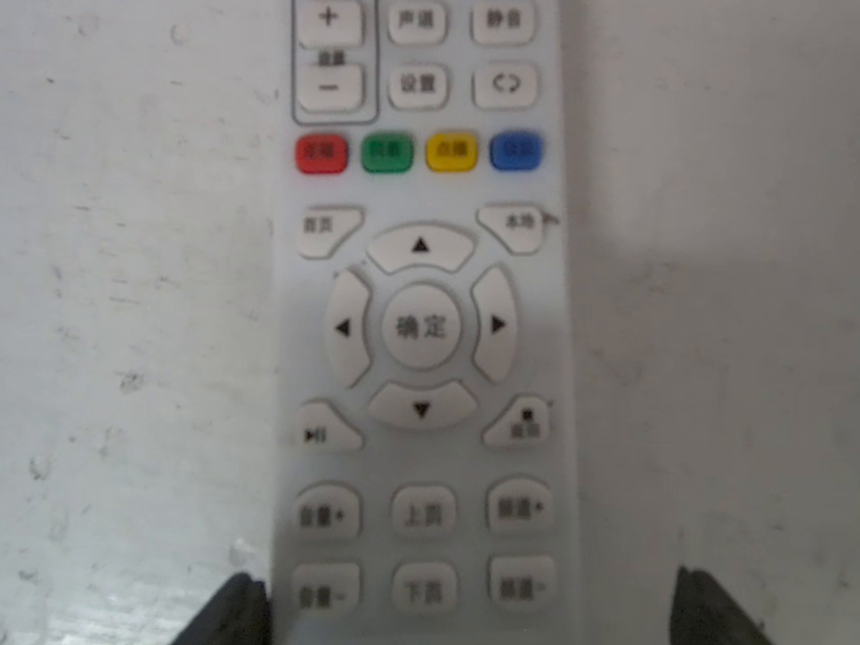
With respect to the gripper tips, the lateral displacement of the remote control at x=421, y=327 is 0.7 centimetres left.
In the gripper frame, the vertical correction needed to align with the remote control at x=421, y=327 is 3.7 centimetres up.
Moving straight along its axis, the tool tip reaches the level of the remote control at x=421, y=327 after 1.7 centimetres.
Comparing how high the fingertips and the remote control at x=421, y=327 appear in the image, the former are lower.
